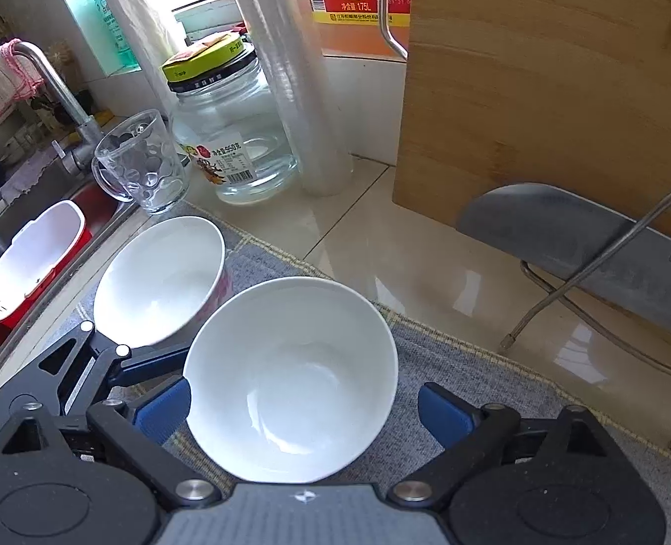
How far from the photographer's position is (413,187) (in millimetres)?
207

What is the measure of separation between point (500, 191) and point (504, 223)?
0.69 inches

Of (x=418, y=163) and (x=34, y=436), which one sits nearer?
(x=34, y=436)

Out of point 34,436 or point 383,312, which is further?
point 383,312

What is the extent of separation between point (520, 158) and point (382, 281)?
0.130m

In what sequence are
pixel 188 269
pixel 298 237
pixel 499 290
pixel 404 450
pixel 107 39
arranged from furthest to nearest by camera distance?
pixel 107 39, pixel 298 237, pixel 188 269, pixel 499 290, pixel 404 450

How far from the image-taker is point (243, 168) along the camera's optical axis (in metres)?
0.310

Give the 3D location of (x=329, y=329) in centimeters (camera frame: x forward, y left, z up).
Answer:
(20.3, 0.3, -3.2)

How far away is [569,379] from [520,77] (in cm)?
16.8

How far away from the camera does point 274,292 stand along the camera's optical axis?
201 millimetres

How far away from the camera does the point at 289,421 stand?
0.633ft

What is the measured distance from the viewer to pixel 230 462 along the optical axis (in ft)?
0.481

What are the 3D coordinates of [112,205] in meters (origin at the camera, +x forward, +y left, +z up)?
(0.427, 0.297, 0.096)

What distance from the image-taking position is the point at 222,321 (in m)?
0.196

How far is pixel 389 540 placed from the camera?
0.043 metres

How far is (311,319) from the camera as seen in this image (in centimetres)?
20.5

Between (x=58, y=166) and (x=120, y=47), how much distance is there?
39.5cm

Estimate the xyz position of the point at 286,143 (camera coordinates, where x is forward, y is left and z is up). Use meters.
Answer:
(0.317, 0.042, 0.116)

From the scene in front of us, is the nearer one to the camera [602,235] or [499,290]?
[602,235]

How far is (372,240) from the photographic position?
0.931 ft

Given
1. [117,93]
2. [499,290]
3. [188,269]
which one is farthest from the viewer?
[117,93]

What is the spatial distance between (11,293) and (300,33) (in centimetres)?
54.2

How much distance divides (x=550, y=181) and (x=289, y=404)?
182 mm
